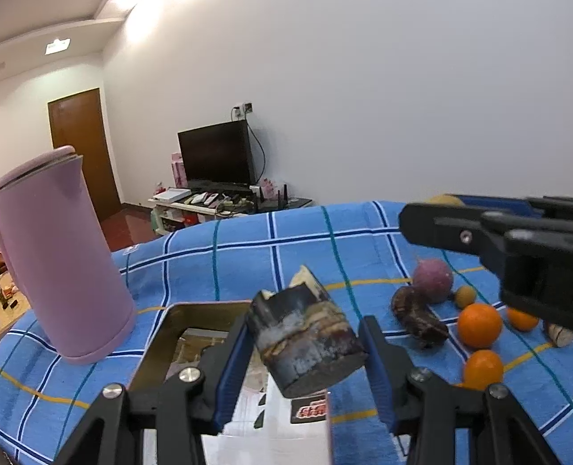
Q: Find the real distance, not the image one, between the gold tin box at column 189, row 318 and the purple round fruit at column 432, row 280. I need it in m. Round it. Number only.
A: 0.26
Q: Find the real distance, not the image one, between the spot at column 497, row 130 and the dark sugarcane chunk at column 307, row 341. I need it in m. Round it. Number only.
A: 1.35
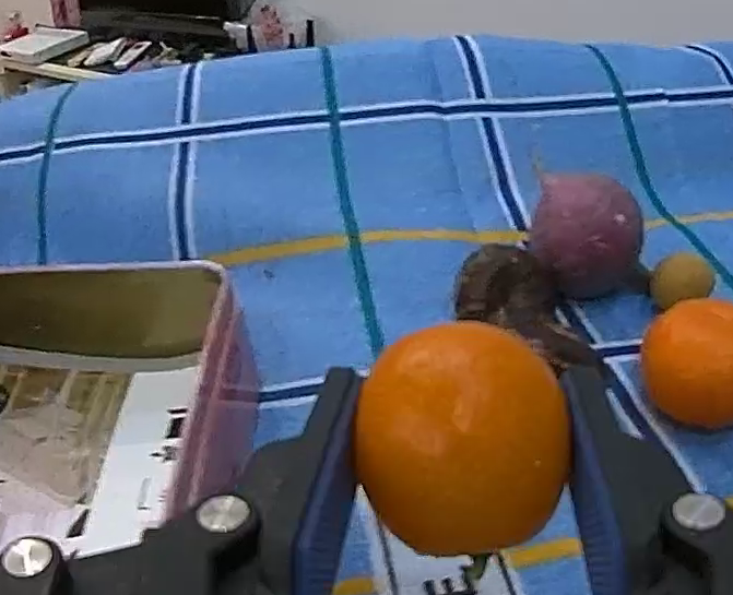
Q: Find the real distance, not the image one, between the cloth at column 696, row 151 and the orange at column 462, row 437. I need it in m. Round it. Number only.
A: 0.30
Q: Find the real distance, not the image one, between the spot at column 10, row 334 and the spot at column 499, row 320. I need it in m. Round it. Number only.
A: 0.20
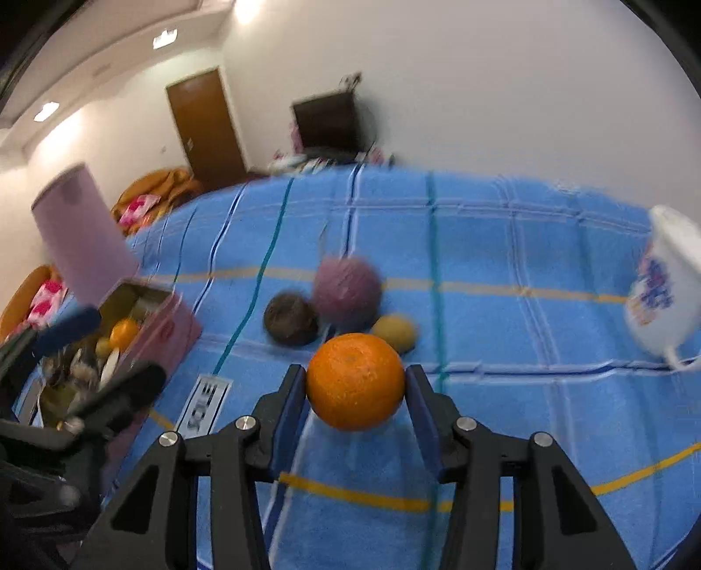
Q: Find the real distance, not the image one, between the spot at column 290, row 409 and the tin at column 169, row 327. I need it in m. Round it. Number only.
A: 0.16
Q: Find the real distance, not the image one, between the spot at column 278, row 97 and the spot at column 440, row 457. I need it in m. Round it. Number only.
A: 2.97
